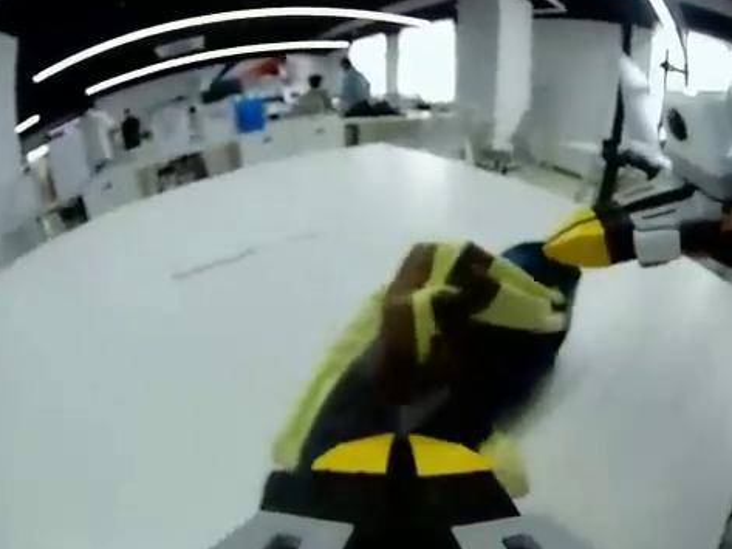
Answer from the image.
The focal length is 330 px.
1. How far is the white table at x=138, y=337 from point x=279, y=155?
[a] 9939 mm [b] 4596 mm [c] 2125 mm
c
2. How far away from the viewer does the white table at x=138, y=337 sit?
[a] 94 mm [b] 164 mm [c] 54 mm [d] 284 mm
d
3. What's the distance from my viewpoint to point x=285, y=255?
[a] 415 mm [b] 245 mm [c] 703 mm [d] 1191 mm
a
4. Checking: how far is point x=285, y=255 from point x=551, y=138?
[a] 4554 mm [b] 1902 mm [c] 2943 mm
a
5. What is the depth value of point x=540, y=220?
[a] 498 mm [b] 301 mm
a
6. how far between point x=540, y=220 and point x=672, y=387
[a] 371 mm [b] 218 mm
a
